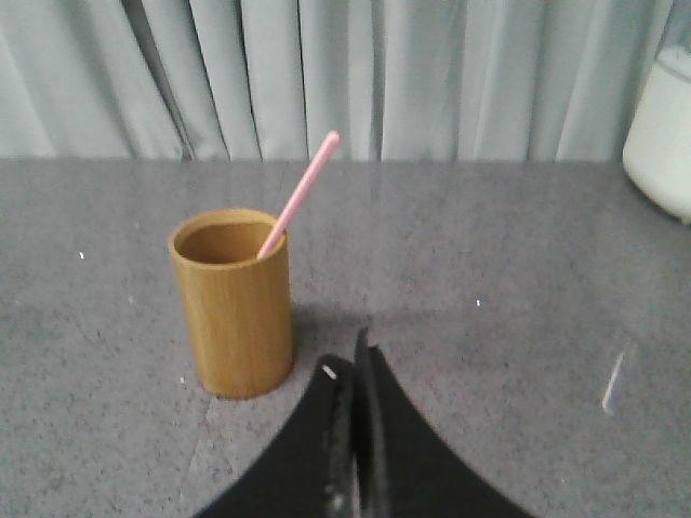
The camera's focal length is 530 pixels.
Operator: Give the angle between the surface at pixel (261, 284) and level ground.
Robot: Around 87 deg.
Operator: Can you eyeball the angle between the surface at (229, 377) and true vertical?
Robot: Around 1 deg.
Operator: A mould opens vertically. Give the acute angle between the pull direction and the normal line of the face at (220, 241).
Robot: Around 90 deg.
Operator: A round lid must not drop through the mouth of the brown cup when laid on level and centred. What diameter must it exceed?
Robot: Around 8 cm.
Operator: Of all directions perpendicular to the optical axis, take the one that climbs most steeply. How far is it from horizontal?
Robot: Around 55 deg.
